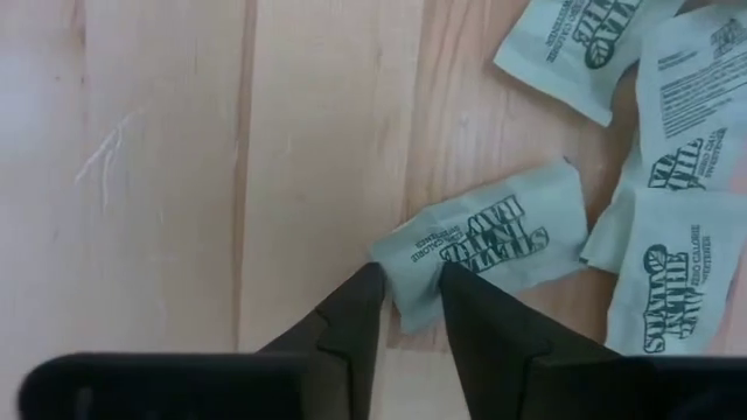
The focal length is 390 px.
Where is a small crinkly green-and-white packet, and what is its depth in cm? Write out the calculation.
Pixel: (509, 231)
Endpoints: (389, 281), (584, 209)
Size in the image = sqrt((584 - 389)**2 + (281 - 209)**2) = 208 px
Actual size ~ 5.9 cm
Distance = focal length * actual size / size in the image = 390 * 5.9 / 208 = 11.1 cm
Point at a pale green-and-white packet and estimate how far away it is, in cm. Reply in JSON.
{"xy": [569, 50], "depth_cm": 10.5}
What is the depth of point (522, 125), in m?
0.109
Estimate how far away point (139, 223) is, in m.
0.109
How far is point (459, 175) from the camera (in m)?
0.110
